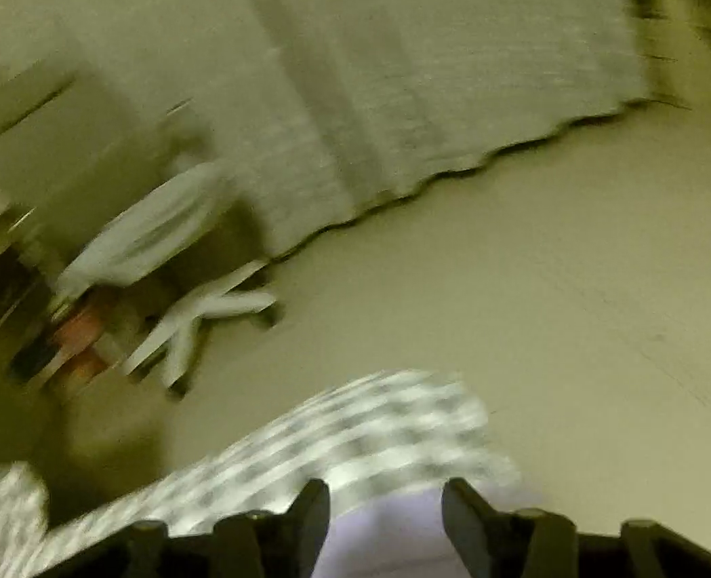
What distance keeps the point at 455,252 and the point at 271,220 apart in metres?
0.718

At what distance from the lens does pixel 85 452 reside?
132.4 centimetres

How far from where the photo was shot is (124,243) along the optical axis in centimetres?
111.1

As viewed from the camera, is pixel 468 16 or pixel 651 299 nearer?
pixel 651 299

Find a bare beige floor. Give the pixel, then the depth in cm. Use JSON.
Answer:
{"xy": [617, 315], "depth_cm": 82.6}

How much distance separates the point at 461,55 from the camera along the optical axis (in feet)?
5.043

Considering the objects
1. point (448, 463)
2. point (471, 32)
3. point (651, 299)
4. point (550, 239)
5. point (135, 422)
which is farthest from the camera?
point (471, 32)

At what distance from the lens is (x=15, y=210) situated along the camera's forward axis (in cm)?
128.1

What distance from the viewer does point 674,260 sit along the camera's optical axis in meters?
0.869

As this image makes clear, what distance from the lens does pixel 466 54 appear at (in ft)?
5.042

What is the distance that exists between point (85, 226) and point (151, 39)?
64.3cm

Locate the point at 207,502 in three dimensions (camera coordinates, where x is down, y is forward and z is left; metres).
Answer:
(0.113, 0.249, 0.083)

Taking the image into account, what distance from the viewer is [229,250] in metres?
1.723

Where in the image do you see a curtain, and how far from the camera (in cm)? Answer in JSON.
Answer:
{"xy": [414, 57], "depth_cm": 153.2}

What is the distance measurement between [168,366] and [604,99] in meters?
1.734

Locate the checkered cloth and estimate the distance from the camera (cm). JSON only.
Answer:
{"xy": [353, 430], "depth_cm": 25.1}

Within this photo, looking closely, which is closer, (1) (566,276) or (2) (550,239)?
(1) (566,276)

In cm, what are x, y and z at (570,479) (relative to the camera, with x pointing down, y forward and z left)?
(25.3, 60.7, -29.3)

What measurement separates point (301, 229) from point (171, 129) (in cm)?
57.7

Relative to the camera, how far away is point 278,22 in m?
1.446
